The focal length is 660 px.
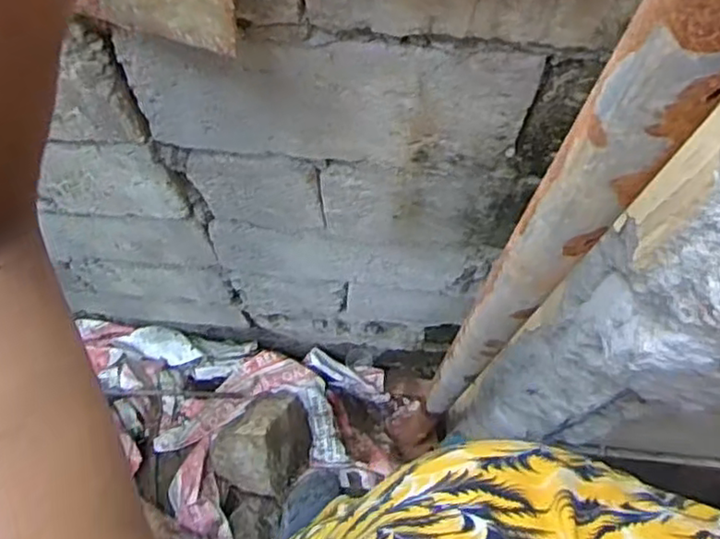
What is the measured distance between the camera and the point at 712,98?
25.2 centimetres

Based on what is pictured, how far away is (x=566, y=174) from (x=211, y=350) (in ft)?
4.497

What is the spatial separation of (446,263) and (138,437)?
0.978 m

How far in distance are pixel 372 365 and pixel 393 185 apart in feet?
2.965

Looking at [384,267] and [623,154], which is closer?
[623,154]

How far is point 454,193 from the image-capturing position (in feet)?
2.605

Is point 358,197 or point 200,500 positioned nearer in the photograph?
point 358,197

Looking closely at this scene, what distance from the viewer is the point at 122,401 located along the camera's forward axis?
1590 millimetres

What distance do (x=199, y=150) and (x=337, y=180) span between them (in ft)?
0.547

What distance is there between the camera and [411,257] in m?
1.010

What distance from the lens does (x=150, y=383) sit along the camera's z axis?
1.604 m

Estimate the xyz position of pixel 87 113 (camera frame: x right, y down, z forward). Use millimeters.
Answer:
(-288, -165, 693)

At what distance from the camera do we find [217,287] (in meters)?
1.252

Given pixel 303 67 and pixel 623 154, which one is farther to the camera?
pixel 303 67

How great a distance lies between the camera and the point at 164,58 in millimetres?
602

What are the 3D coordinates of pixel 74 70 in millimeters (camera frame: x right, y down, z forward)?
(-270, -188, 622)

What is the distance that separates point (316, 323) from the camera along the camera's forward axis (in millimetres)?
1476

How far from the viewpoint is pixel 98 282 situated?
1285 mm

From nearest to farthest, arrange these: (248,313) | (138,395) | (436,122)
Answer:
(436,122) < (248,313) < (138,395)

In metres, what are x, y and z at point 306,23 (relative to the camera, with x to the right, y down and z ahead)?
(-0.045, -0.209, 0.557)

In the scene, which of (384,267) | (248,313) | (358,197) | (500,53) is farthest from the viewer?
(248,313)

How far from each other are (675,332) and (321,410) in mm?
1102

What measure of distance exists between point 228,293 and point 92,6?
2.649 ft
